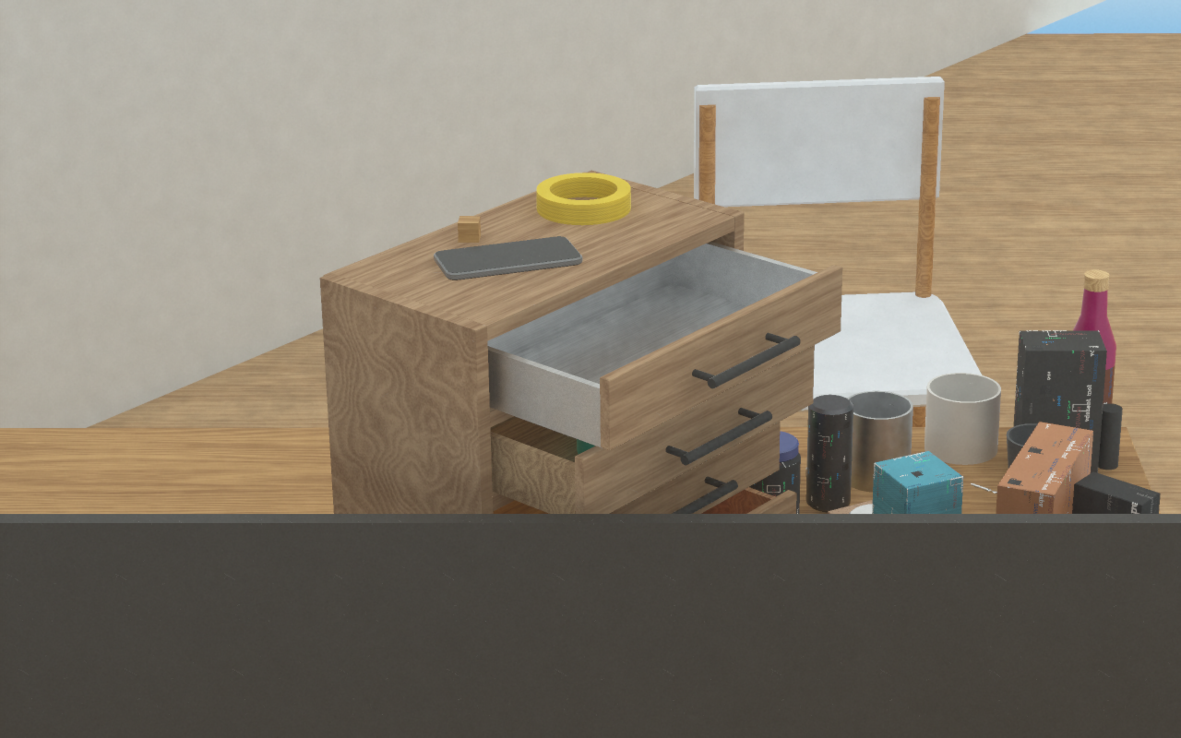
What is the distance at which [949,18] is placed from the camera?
7.147 metres

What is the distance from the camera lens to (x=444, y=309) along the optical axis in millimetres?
2587

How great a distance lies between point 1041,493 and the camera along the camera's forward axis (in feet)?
8.576

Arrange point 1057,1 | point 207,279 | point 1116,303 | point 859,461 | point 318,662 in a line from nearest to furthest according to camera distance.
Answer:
point 318,662 < point 859,461 < point 207,279 < point 1116,303 < point 1057,1

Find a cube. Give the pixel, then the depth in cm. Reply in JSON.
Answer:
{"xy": [469, 229], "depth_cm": 275.3}

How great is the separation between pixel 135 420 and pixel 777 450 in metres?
2.488

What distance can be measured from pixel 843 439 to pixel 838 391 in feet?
3.516

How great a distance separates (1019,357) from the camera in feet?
10.157

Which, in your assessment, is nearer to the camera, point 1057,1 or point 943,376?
point 943,376

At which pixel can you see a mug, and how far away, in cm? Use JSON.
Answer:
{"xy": [878, 433], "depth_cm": 305.4}

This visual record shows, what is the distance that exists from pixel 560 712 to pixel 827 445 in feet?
1.832

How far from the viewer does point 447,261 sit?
2686 millimetres

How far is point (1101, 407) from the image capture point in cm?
307.3

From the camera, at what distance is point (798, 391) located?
2.793 metres

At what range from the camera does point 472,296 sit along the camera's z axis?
2.618m

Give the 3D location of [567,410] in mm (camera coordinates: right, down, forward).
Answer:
(-22, 42, 2522)

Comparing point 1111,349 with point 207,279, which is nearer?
point 1111,349

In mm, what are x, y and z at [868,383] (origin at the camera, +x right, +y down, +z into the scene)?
(447, 23, 4095)

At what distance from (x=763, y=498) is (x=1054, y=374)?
1.362 feet
